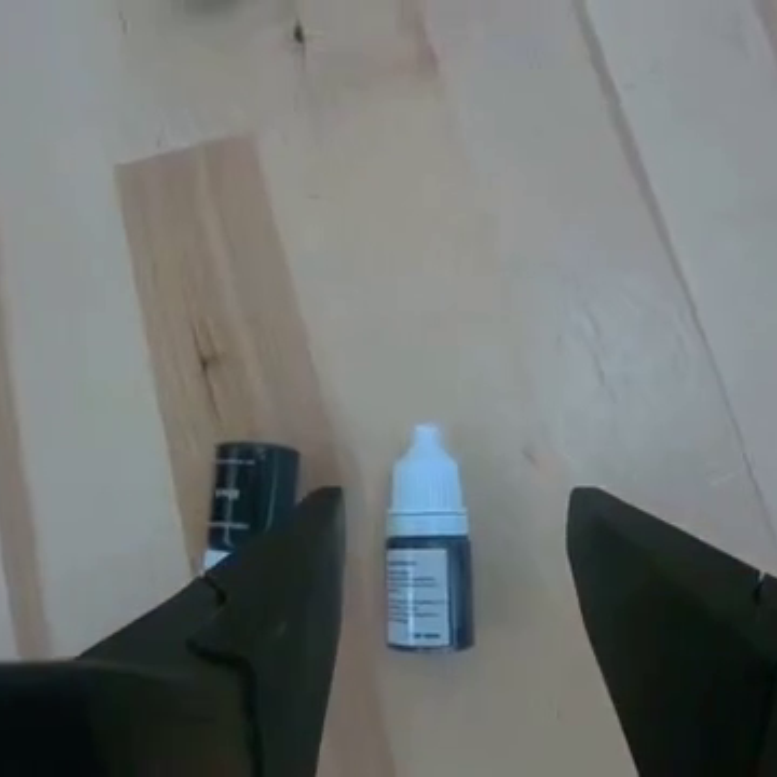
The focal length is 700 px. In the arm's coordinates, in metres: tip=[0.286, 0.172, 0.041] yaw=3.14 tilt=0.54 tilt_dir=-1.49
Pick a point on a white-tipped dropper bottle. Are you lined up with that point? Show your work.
White-tipped dropper bottle: at (426, 570)
Where the gripper would land: (449, 515)
Offset right in the picture ≈ -0.005 m
Offset up in the picture ≈ -0.011 m
Picture right, in the arm's axes = (cos(yaw), sin(yaw)) = (cos(3.14), sin(3.14)) = (-1.000, 0.002)
Picture up, in the arm's axes = (-sin(yaw), cos(yaw)) = (-0.002, -1.000)
Move = offset right × picture right + offset up × picture up = -0.005 × (-1.000, 0.002) + (-0.011) × (-0.002, -1.000) = (0.005, 0.011) m
Target = tip + move = (0.286, 0.172) + (0.005, 0.011) = (0.291, 0.183) m
Length of the move = √(0.005² + 0.011²) = 0.012 m
Lined up (within 0.02 m)? 0.012 < 0.02, so yes
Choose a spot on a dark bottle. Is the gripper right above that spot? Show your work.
Dark bottle: at (251, 506)
Where the gripper would land: (449, 515)
Offset right in the picture ≈ -0.042 m
Offset up in the picture ≈ 0.002 m
Picture right, in the arm's axes = (cos(yaw), sin(yaw)) = (cos(3.14), sin(3.14)) = (-1.000, 0.002)
Picture up, in the arm's axes = (-sin(yaw), cos(yaw)) = (-0.002, -1.000)
Move = offset right × picture right + offset up × picture up = -0.042 × (-1.000, 0.002) + 0.002 × (-0.002, -1.000) = (0.042, -0.002) m
Target = tip + move = (0.286, 0.172) + (0.042, -0.002) = (0.328, 0.170) m
Length of the move = √(0.042² + (-0.002)²) = 0.042 m
Lined up (within 0.02 m)? 0.042 ≥ 0.02, so no
